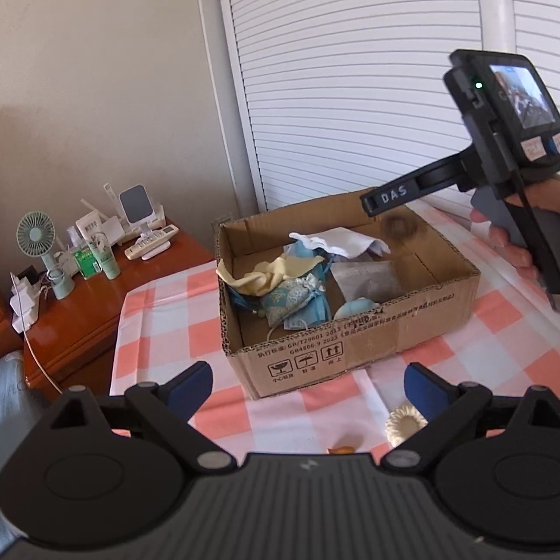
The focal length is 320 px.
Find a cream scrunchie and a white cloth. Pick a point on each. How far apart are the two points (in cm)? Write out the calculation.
Cream scrunchie: pixel (404, 421), depth ≈ 25.6 cm
White cloth: pixel (342, 241), depth ≈ 40.9 cm
Offset in the image plane ≈ 18.1 cm
Depth offset = 40.9 − 25.6 = 15.3 cm
Straight-line distance = √(offset in the image plane² + depth offset²) = √(18.1² + 15.3²) = 23.7 cm
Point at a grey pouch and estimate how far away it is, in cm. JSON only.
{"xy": [373, 281], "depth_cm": 35.4}
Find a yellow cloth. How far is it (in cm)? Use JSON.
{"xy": [258, 282], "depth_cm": 35.7}
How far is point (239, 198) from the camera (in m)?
1.06
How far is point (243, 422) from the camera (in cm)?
28.8
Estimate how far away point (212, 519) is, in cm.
4.2
